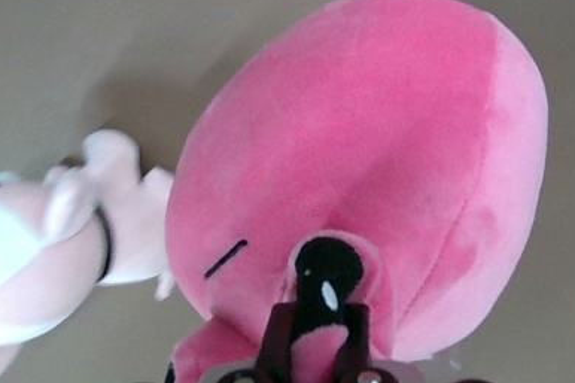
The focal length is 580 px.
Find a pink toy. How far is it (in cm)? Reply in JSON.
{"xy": [382, 130], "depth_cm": 19.2}
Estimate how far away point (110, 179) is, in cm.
42.8
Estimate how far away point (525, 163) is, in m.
0.21
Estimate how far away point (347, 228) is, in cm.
18.3
